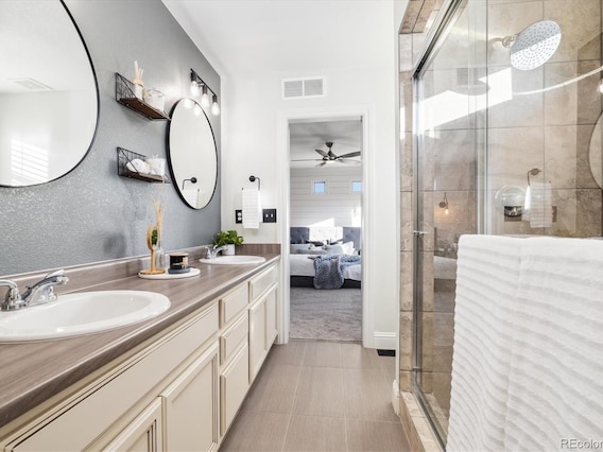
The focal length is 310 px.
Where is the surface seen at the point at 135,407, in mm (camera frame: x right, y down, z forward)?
(-419, 457, 751)

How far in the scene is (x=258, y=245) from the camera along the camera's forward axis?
2953mm

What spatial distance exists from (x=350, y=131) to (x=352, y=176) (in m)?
2.31

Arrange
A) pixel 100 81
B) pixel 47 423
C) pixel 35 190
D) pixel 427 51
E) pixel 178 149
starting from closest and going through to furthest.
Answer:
1. pixel 47 423
2. pixel 35 190
3. pixel 100 81
4. pixel 427 51
5. pixel 178 149

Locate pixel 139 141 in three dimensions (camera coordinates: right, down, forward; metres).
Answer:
(-0.93, -0.48, 1.71)

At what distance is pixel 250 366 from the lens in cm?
180

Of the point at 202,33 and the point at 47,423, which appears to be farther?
the point at 202,33

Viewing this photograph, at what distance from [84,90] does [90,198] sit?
47 cm

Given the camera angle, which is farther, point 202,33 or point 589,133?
point 202,33

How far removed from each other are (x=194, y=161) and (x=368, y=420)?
6.99ft

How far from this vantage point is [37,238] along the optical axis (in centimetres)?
108

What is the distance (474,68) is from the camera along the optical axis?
147 cm

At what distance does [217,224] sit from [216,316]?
1731 millimetres

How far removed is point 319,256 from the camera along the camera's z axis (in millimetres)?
5315

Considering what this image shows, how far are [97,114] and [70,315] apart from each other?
2.97 feet

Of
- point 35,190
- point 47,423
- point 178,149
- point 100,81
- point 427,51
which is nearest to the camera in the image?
point 47,423

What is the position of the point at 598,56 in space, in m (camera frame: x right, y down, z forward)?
(1.41, -0.81, 1.52)

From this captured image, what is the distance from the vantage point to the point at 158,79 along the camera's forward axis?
6.26ft

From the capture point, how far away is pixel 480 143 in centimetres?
144

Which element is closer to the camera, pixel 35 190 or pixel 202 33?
pixel 35 190

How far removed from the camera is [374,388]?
6.97ft

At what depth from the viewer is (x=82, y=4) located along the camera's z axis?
4.27 feet

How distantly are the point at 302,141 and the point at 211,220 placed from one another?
126 inches
